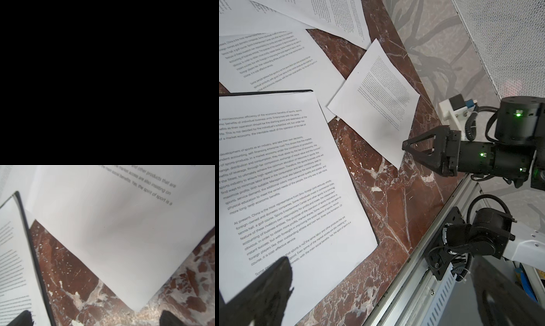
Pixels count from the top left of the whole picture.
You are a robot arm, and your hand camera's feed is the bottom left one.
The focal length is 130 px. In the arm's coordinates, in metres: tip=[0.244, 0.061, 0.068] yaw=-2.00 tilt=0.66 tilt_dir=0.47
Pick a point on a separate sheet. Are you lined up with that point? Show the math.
Separate sheet: at (114, 226)
Spot straight below the gripper: (120, 287)
Error right in the picture ≈ -0.008 m
Error up in the picture ≈ 0.063 m
Picture right, in the arm's axes = (cos(yaw), sin(yaw)) = (cos(-2.00), sin(-2.00)) = (-0.416, -0.909)
Picture up, in the arm's axes = (-sin(yaw), cos(yaw)) = (0.909, -0.416)
Move = error right × picture right + error up × picture up = -0.008 × (-0.416, -0.909) + 0.063 × (0.909, -0.416) = (0.061, -0.019) m
New position = tip + move = (0.244, 0.061) + (0.061, -0.019) = (0.305, 0.042) m
Length of the move = √(0.061² + (-0.019)²) = 0.064 m
Lined up (within 0.02 m)? 0.064 ≥ 0.02, so no
